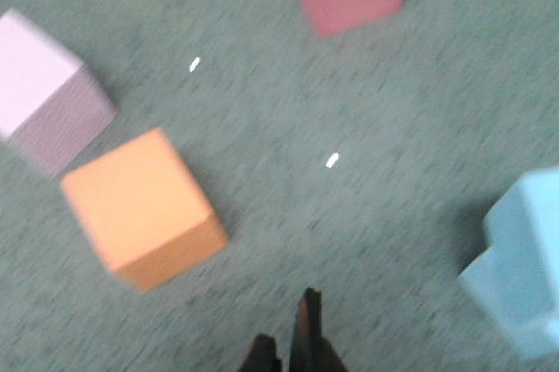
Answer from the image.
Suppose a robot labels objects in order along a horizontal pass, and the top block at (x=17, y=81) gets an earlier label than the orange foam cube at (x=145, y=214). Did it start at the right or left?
left
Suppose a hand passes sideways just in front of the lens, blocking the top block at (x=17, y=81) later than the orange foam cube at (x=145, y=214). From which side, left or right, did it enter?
right
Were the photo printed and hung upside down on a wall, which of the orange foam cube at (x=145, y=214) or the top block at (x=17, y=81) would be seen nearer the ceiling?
the orange foam cube
